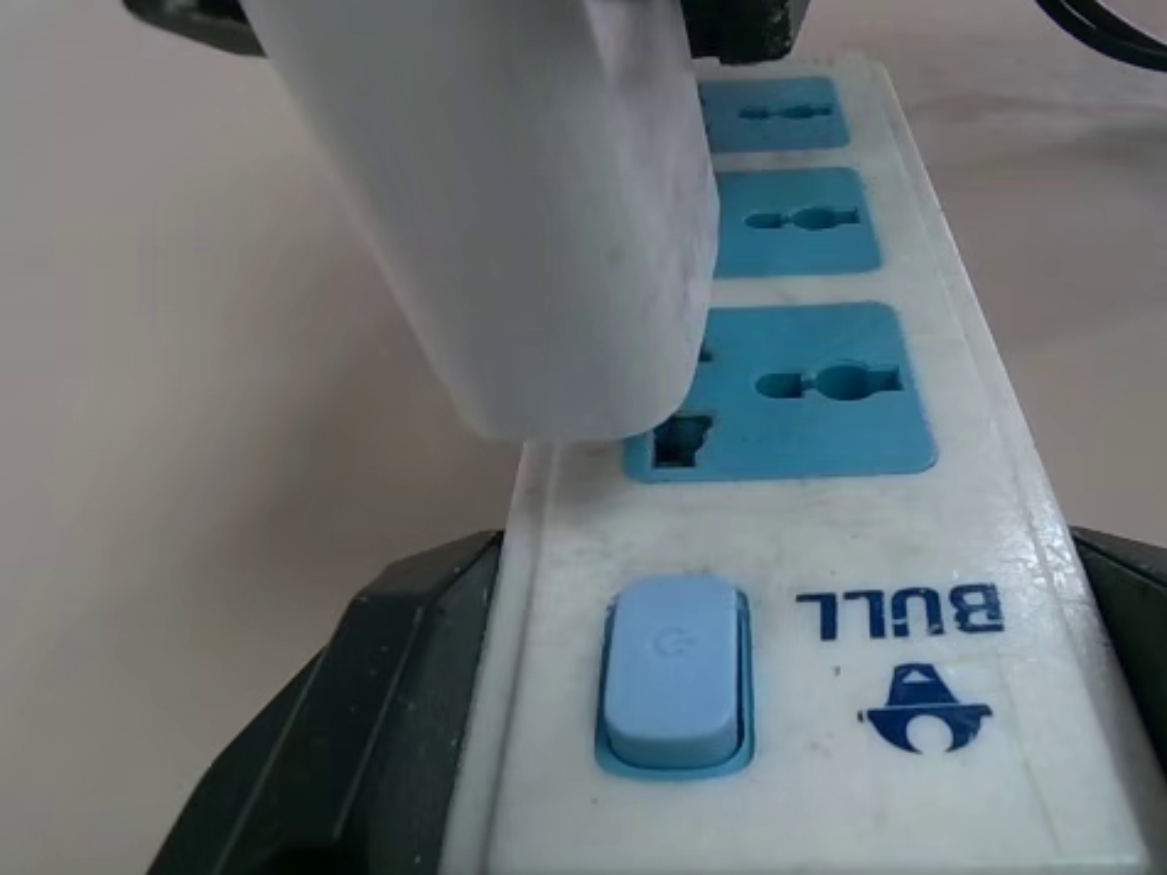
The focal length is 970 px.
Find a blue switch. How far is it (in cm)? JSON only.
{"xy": [676, 679], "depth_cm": 7.9}
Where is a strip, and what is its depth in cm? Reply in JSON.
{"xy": [880, 716], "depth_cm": 8.0}
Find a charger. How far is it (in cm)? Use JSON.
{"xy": [487, 173], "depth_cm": 7.0}
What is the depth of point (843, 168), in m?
0.159
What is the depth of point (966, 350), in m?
0.120
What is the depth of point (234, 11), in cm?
6.6
